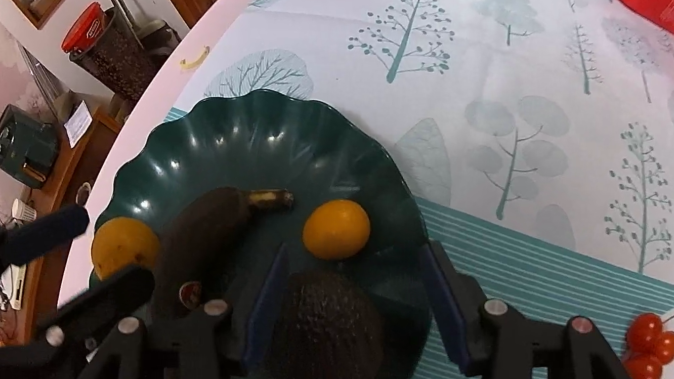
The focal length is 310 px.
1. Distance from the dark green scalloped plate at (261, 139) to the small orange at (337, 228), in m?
Somewhere around 0.086 metres.
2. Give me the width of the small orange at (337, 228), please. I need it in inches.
1.3 inches, roughly.
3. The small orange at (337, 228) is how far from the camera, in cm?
It's 15.0 centimetres away.
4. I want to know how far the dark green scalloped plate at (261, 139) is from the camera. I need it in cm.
Roughly 19.7 centimetres from the viewpoint.
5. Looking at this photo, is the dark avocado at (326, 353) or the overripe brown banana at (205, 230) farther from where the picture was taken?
I think the overripe brown banana.
